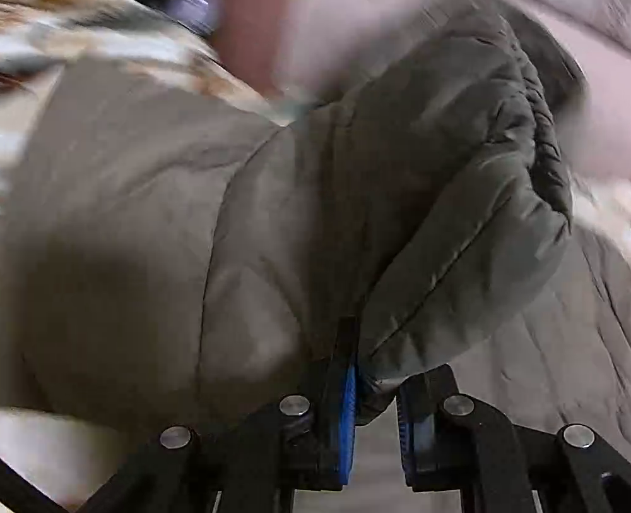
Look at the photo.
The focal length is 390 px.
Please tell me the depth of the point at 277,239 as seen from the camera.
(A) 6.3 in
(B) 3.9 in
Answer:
A
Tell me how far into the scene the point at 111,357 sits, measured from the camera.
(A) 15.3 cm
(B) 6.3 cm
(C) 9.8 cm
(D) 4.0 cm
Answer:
A
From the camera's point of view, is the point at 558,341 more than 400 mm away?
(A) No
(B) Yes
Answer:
A
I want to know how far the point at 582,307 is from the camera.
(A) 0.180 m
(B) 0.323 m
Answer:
B
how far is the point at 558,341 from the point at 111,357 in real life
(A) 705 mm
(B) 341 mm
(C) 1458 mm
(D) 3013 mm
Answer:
B
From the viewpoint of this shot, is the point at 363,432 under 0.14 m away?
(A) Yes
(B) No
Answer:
B
